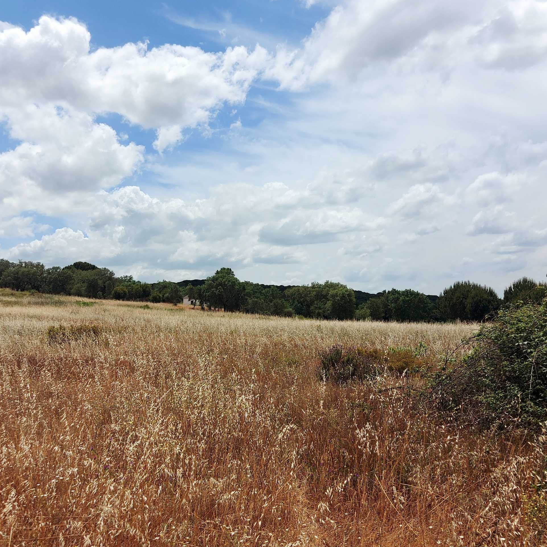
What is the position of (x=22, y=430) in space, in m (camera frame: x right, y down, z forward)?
(-2.68, 1.69, 3.95)

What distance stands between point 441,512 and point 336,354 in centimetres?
491

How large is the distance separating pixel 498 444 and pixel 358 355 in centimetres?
391

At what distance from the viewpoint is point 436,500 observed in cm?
353

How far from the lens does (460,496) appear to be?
11.7ft

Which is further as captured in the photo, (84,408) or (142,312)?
(142,312)

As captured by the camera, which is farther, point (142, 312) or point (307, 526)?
point (142, 312)

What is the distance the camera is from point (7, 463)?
10.3 ft

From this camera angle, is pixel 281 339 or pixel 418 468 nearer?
pixel 418 468

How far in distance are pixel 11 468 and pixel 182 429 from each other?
5.76ft

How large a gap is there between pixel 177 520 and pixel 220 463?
1.06 m

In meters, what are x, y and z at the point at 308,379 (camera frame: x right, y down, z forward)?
(0.60, 1.91, 6.98)

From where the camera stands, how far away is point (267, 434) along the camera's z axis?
177 inches

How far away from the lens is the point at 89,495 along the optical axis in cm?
284

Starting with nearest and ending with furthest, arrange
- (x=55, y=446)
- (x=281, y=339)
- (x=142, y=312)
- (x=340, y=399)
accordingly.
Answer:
1. (x=55, y=446)
2. (x=340, y=399)
3. (x=281, y=339)
4. (x=142, y=312)

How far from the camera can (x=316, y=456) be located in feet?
14.1

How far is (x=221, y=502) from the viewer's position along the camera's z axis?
3.05 meters

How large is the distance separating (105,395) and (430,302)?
8141cm

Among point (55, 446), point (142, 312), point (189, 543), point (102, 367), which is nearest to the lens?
point (189, 543)

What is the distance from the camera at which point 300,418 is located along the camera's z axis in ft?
16.9

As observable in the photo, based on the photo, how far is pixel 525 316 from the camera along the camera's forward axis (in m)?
5.97

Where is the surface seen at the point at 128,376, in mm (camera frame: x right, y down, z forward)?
(-2566, 1843, 6722)

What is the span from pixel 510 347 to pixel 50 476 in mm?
5786
